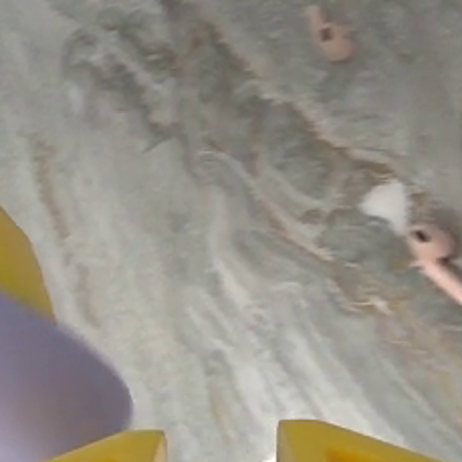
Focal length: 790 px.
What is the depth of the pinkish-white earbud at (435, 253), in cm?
26.3
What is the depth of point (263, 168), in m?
0.34
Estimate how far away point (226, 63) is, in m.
0.36
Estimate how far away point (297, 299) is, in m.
0.31
